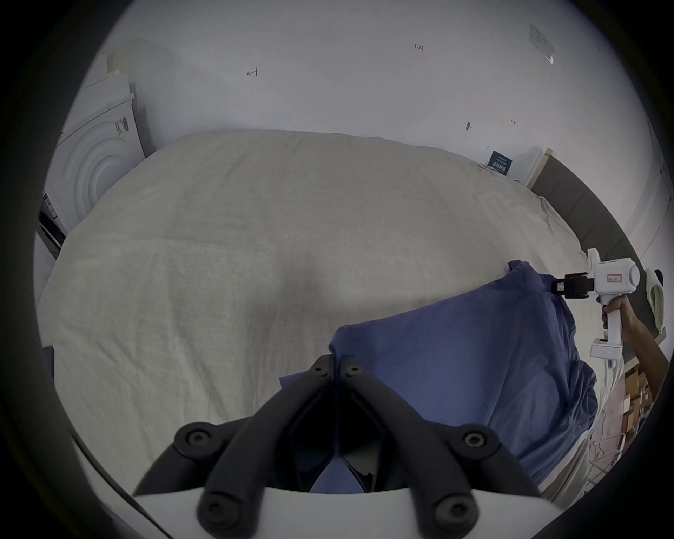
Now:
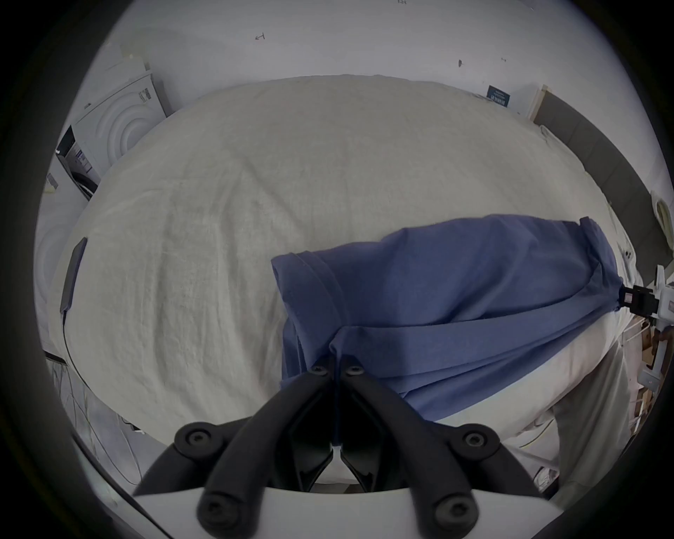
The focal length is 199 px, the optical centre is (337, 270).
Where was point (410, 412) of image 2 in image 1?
on the gripper
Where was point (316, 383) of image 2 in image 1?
on the gripper
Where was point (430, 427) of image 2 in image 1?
on the gripper
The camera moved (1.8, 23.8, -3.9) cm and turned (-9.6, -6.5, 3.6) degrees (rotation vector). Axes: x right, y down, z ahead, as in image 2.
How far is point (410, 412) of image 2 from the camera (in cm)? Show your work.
Match in image 1: it moves with the camera, so can't triangulate
Depth by eye ~ 5.7 cm
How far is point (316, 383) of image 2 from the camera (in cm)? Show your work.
Match in image 1: it moves with the camera, so can't triangulate
Depth by eye ~ 7.9 cm
